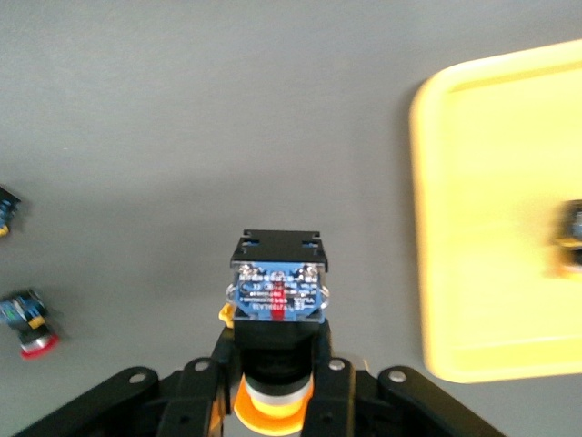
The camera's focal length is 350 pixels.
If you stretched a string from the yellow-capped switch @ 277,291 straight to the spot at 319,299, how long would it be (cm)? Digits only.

1.6

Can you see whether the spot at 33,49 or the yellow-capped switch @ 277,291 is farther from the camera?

spot at 33,49

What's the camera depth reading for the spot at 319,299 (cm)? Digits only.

13.3

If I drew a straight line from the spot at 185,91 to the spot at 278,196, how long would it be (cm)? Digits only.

12.8

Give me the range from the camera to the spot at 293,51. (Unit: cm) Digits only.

29.9

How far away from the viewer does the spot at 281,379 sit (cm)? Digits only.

13.8

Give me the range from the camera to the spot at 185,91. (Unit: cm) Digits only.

31.7

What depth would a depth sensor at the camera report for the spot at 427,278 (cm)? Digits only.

35.8

